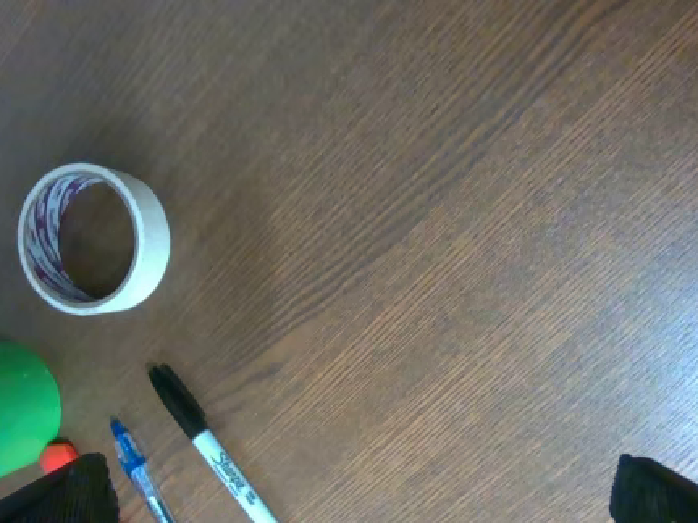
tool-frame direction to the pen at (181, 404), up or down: down
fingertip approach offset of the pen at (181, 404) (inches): 7
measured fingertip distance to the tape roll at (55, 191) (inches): 12
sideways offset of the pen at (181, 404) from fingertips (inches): 5 left
